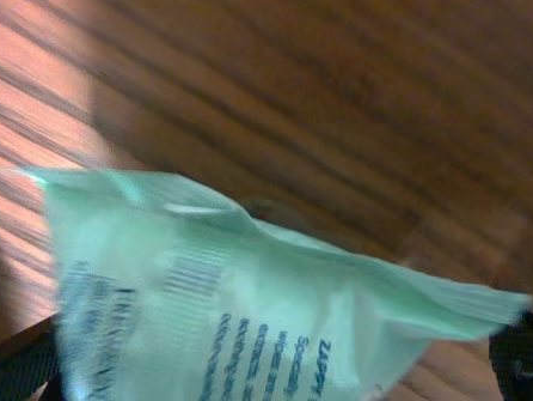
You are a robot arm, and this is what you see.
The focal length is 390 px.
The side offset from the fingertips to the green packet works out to 22 mm left.
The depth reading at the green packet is 63 mm.
